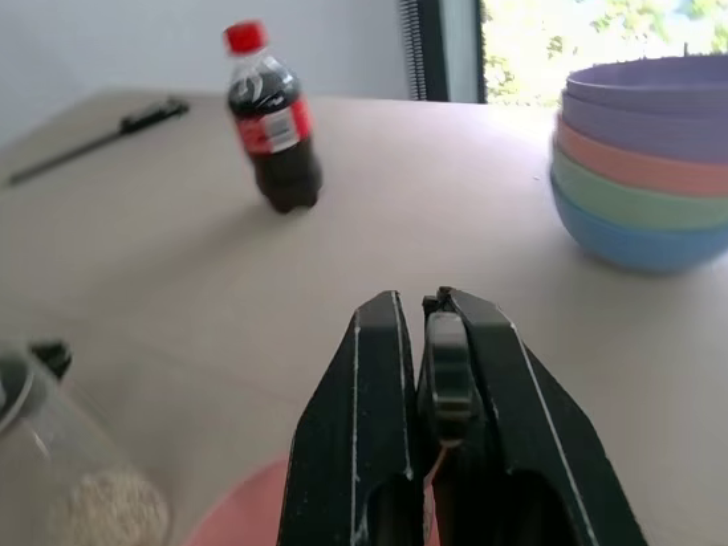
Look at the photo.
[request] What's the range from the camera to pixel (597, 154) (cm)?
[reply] about 28.7 cm
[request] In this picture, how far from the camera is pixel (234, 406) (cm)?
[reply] about 31.9 cm
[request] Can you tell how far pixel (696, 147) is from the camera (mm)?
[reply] about 252 mm
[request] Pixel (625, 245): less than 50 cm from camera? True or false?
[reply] true
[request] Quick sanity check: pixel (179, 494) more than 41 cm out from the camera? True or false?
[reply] false
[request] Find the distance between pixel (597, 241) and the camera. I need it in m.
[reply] about 0.310 m
